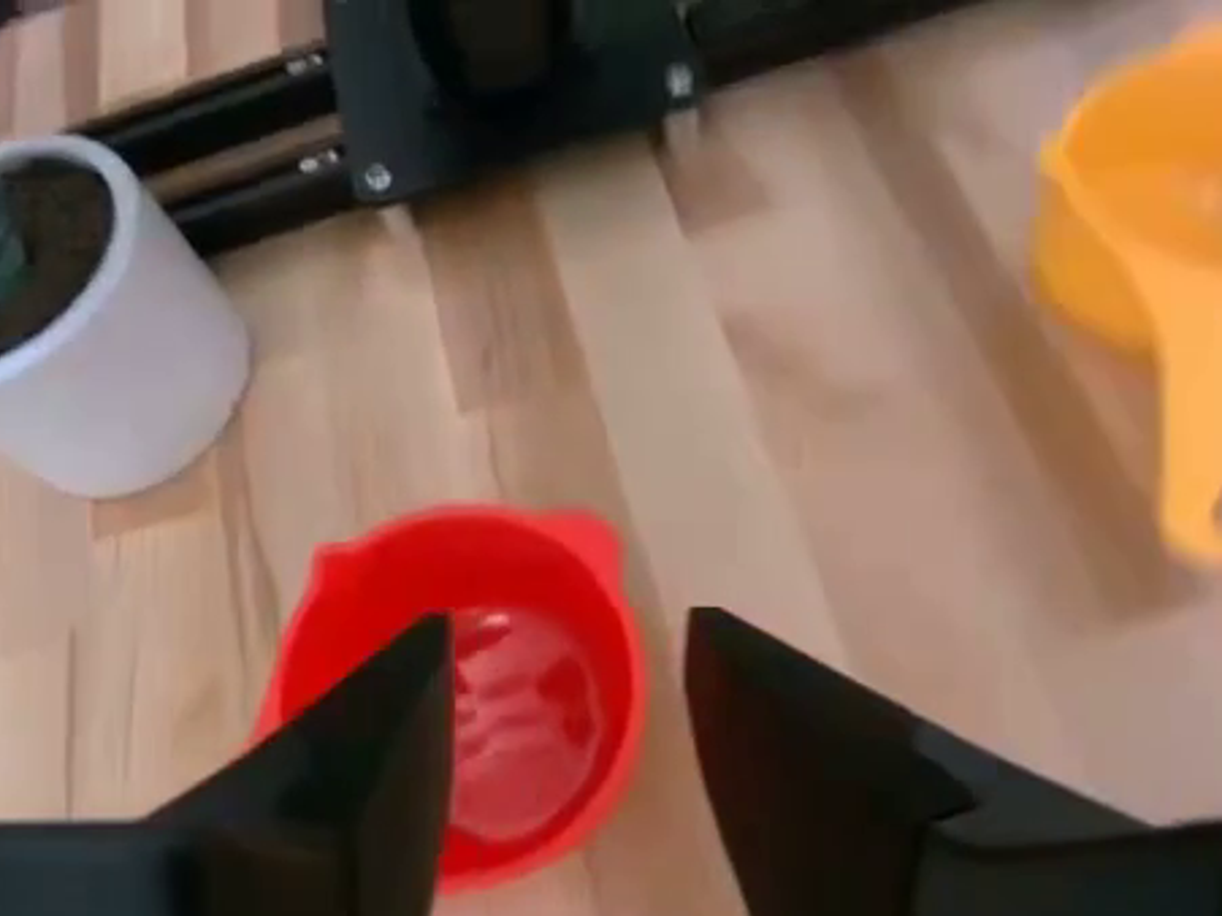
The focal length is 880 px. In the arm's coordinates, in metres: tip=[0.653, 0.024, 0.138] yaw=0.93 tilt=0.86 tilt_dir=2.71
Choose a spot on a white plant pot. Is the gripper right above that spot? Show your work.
White plant pot: pixel (55, 310)
Where the gripper would land: (647, 805)
Gap right in the image ≈ -0.147 m
Gap up in the image ≈ 0.127 m
Image right, in the arm's axes = (cos(yaw), sin(yaw)) = (cos(0.93), sin(0.93)) = (0.598, 0.802)
Image up, in the arm's axes = (-sin(yaw), cos(yaw)) = (-0.802, 0.598)
Move = gap right · image right + gap up · image up = -0.147 · (0.598, 0.802) + 0.127 · (-0.802, 0.598) = (-0.190, -0.042) m
Target = tip + move = (0.653, 0.024) + (-0.190, -0.042) = (0.463, -0.018) m
Distance to move = √((-0.190)² + (-0.042)²) = 0.195 m
Lined up (within 0.02 m)? 0.195 ≥ 0.02, so no
